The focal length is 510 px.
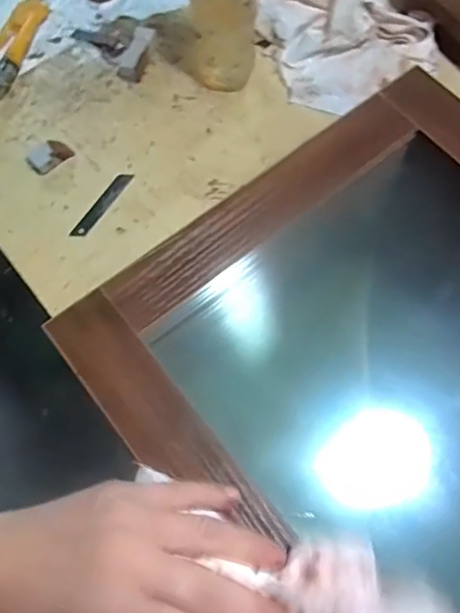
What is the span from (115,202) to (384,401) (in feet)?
1.283

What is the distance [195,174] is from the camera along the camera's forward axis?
2.014 feet

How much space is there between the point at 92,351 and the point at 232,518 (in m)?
0.131

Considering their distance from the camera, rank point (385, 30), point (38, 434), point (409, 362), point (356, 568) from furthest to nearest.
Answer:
point (38, 434) > point (385, 30) > point (409, 362) > point (356, 568)

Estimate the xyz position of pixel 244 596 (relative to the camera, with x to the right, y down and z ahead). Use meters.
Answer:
(0.007, 0.142, 0.247)

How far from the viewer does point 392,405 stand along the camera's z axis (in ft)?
1.923

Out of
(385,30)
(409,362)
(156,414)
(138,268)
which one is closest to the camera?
(156,414)

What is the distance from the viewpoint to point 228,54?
0.600m

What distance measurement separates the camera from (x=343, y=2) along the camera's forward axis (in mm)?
613

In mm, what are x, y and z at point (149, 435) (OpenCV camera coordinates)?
(-49, 78, 307)

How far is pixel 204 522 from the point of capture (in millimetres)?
260

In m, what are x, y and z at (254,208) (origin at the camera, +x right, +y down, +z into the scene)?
(0.018, -0.069, 0.362)

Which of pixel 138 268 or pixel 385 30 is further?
pixel 385 30

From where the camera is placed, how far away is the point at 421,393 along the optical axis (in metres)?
0.572

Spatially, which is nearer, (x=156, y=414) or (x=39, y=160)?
(x=156, y=414)

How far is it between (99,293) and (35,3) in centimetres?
57.7

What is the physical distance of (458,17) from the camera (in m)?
0.632

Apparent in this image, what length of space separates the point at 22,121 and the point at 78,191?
0.413 feet

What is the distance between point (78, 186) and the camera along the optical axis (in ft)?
2.011

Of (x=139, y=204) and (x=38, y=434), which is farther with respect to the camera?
(x=38, y=434)

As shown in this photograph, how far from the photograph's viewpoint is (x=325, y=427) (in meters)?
0.623

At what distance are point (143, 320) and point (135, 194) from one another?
30.4 centimetres

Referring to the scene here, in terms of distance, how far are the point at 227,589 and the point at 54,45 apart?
0.731m
